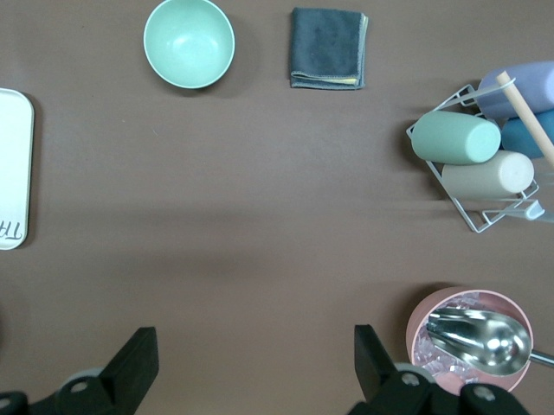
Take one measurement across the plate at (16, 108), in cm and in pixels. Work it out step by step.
Real size ≈ 25.8 cm
Opposite edges: (16, 92), (16, 246)
Apparent size = 246 - 92 = 154 px
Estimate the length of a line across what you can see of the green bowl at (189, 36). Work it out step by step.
Real size ≈ 13.7 cm
Opposite edges: (144, 44), (234, 44)
Apparent size = 234 - 144 = 90 px
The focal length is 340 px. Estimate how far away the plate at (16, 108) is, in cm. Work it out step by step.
Distance from the camera = focal length * real size / apparent size = 340 * 25.8 / 154 = 57.0 cm
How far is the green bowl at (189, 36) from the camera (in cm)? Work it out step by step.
Distance from the camera = focal length * real size / apparent size = 340 * 13.7 / 90 = 51.8 cm
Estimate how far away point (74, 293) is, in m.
0.586
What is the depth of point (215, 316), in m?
0.598
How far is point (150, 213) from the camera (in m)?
0.576
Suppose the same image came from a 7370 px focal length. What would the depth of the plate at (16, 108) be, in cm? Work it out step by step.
Distance from the camera = focal length * real size / apparent size = 7370 * 25.8 / 154 = 1234.7 cm
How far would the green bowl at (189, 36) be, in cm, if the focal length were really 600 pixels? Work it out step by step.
Distance from the camera = focal length * real size / apparent size = 600 * 13.7 / 90 = 91.3 cm
